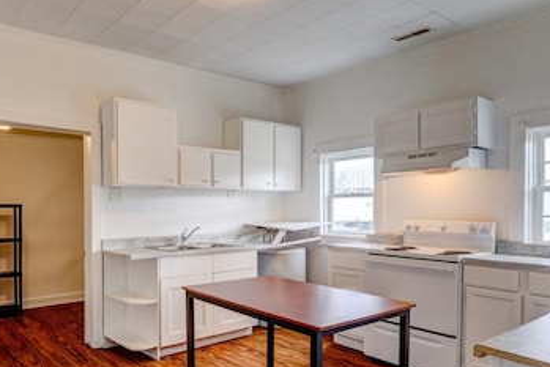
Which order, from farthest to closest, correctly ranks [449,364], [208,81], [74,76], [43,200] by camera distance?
1. [43,200]
2. [208,81]
3. [74,76]
4. [449,364]

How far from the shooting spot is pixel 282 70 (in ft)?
15.9

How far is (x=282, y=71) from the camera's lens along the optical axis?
16.1 ft

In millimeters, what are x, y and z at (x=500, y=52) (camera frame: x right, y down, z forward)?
(1769, -1009, 3701)

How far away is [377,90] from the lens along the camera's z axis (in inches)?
180

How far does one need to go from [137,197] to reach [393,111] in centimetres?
261

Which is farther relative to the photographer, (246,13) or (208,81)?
(208,81)

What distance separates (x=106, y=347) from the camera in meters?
3.82

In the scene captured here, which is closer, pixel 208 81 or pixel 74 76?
pixel 74 76

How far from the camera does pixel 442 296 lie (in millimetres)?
3190

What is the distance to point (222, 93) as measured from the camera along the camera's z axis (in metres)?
4.99

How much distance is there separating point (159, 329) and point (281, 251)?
1.62m

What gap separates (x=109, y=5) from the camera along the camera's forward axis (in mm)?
3265

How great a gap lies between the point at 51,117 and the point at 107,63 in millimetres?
758

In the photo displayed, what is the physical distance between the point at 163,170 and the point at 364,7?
217 cm

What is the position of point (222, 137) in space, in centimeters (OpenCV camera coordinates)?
(-60, -49, 495)

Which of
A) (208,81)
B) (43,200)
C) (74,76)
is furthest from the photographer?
(43,200)

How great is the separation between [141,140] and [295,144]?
1938 mm

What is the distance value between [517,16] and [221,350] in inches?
142

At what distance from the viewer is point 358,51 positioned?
4.29 metres

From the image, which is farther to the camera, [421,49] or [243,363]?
[421,49]

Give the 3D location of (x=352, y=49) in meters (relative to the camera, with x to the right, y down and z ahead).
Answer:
(0.70, -1.21, 4.25)

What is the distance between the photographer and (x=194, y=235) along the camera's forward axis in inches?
181
